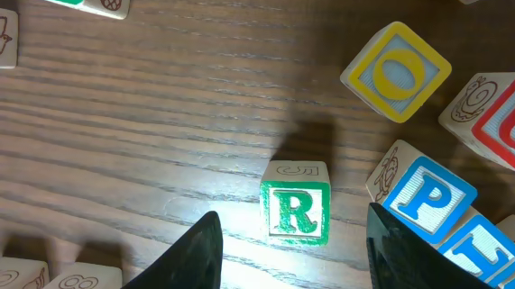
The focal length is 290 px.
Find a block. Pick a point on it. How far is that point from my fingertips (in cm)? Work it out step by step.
Where the fingertips would meet: at (285, 233), depth: about 9.5 cm
Block: at (398, 71), depth: about 11.3 cm
Forward = object depth - fingertip depth = 11.3 - 9.5 = 1.8 cm
Right of the fingertips: about 4.3 cm
Down from the fingertips: about -5.6 cm
Straight-line distance = sqrt(forward^2 + right^2 + down^2) = sqrt(1.8^2 + 4.3^2 + (-5.6)^2) = 7.3 cm
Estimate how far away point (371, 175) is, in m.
0.151
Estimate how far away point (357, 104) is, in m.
0.146
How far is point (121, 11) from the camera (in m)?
0.141
